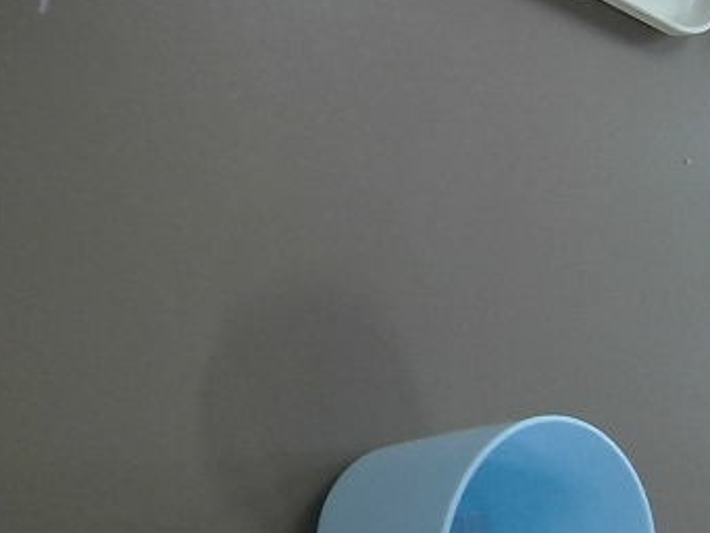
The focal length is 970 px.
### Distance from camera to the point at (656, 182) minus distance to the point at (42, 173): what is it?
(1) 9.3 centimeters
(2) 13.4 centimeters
2

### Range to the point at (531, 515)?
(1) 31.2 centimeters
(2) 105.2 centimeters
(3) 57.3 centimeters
1

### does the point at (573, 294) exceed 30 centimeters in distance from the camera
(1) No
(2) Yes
2

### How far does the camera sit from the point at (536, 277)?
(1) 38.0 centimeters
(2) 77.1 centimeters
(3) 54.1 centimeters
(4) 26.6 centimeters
1

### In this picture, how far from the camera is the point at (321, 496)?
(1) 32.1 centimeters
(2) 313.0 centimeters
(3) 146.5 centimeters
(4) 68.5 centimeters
1

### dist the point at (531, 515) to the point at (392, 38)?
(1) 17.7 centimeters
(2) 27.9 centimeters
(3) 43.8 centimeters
1

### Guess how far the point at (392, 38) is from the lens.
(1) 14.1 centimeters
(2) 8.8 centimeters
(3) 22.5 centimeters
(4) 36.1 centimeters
4

